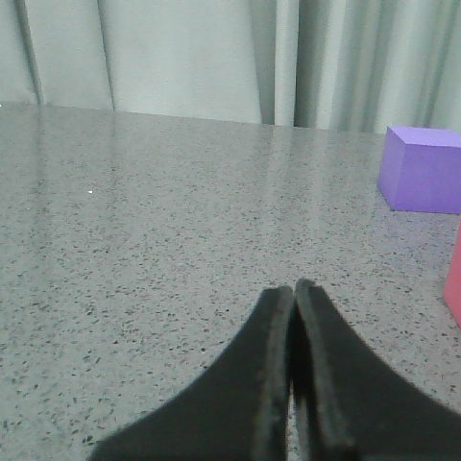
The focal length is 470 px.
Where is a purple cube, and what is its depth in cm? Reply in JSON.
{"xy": [428, 162], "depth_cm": 38.6}
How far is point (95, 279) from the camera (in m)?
0.270
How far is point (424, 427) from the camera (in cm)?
6.3
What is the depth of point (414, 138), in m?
0.395
